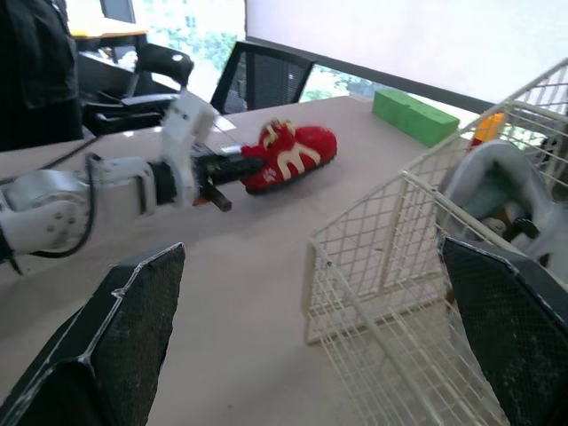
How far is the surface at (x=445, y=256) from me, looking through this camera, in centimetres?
Roughly 10.0 cm from the viewpoint.
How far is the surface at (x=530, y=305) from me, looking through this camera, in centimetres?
Roughly 6.6 cm from the viewpoint.
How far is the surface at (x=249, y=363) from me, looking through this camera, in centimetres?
Roughly 26.1 cm from the viewpoint.
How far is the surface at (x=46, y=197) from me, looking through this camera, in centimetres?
Roughly 26.3 cm from the viewpoint.
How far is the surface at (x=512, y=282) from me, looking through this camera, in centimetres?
Roughly 7.0 cm from the viewpoint.
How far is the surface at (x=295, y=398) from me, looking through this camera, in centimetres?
Roughly 24.1 cm from the viewpoint.
